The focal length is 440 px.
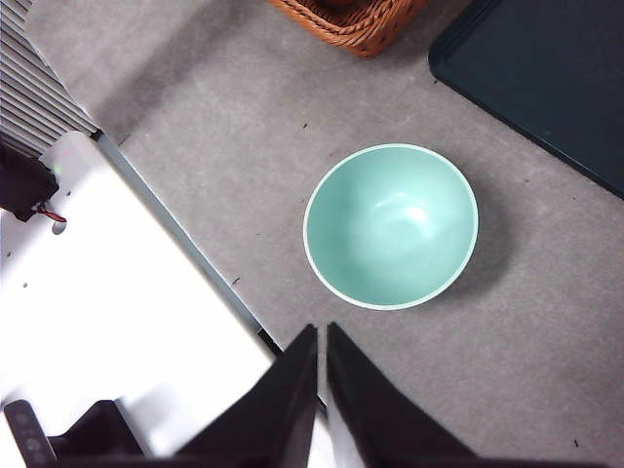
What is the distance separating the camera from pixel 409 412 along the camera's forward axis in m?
0.08

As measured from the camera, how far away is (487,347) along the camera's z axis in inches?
12.10

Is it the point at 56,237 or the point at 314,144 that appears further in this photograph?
the point at 56,237

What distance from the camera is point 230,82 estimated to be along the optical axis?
460mm

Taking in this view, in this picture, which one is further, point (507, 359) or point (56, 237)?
point (56, 237)

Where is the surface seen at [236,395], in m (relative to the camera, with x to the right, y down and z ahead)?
(-0.066, 0.130, 0.352)

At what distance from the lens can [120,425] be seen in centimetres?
36.3

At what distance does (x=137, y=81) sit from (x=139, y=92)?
0.052ft

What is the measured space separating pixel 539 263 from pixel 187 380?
11.42 inches

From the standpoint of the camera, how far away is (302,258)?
37.4cm

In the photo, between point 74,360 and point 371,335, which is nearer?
point 371,335

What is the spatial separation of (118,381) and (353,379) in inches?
14.41

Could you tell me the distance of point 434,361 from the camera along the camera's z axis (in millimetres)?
316

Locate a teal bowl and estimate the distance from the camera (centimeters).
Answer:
(390, 227), 35.7 centimeters

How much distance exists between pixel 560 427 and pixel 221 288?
27.4 cm

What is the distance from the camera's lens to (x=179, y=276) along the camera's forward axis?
0.41 meters

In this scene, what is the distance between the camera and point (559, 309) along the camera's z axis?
300 mm

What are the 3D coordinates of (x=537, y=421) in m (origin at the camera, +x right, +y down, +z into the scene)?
(0.140, 0.122, 0.284)
